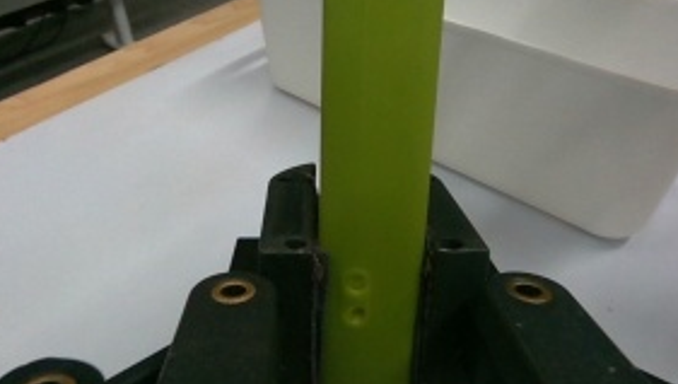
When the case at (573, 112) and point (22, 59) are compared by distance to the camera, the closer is the case at (573, 112).
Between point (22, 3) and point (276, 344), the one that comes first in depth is point (276, 344).
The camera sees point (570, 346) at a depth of 6.4 cm.
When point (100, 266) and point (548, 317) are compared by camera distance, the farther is point (100, 266).
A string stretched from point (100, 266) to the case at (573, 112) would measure 24.6 cm.
